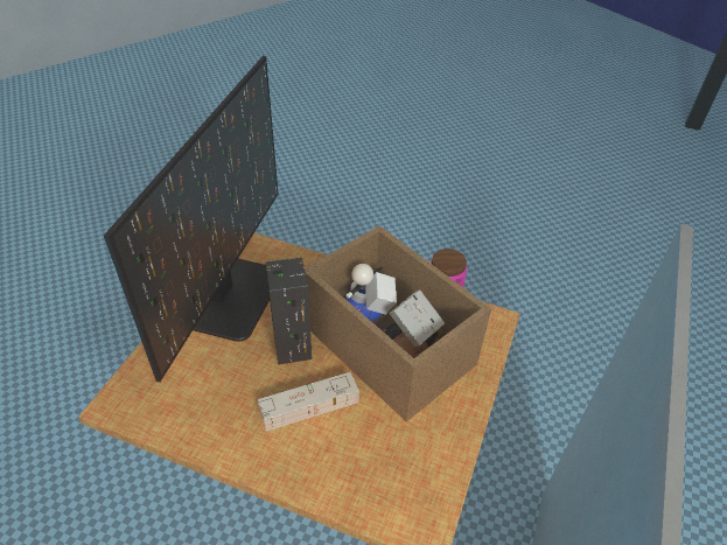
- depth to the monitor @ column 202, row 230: 45.0 inches.
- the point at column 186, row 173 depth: 40.9 inches.
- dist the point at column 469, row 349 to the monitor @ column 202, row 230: 21.4 inches.
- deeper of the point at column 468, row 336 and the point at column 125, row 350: The point at column 125, row 350.
